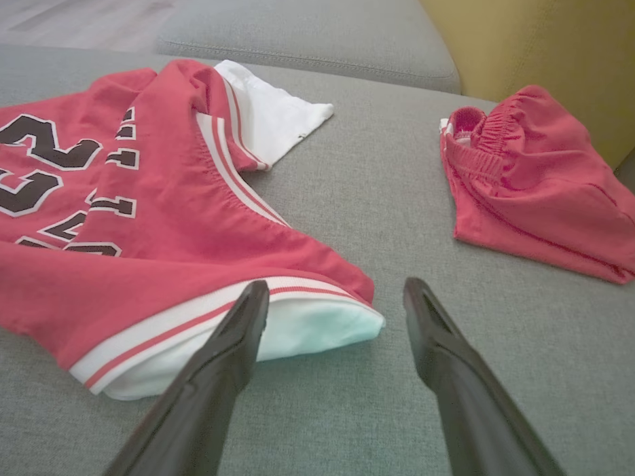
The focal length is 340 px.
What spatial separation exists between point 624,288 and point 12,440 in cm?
38.2

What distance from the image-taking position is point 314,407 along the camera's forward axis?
16.2 cm

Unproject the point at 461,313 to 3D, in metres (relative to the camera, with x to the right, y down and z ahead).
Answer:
(0.089, 0.047, 0.200)

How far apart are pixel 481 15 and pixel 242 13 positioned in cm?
42.1

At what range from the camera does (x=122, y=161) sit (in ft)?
0.682

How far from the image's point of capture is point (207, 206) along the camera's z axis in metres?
0.193

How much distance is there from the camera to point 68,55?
14.93 inches

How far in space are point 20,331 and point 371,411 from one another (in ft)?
0.569

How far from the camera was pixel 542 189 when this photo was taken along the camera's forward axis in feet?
0.759

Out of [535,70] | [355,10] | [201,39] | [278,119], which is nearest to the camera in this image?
[278,119]

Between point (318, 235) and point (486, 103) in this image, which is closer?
point (318, 235)

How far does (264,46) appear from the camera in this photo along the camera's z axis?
1.845 feet

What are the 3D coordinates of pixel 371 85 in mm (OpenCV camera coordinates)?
(65, -183, 411)

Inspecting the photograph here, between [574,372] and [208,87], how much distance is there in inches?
12.03

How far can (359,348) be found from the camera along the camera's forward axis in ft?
0.590

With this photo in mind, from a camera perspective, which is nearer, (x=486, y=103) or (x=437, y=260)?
(x=437, y=260)

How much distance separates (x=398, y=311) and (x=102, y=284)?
15.6 centimetres

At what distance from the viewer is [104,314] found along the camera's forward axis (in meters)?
0.156

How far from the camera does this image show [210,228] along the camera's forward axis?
0.190m

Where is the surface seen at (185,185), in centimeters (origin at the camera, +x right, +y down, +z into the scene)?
(-7.5, -3.0, 19.7)

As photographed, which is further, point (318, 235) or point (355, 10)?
point (355, 10)

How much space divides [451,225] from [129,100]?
267 millimetres

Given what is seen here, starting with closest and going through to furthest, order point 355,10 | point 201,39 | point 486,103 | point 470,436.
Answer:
point 470,436
point 486,103
point 201,39
point 355,10
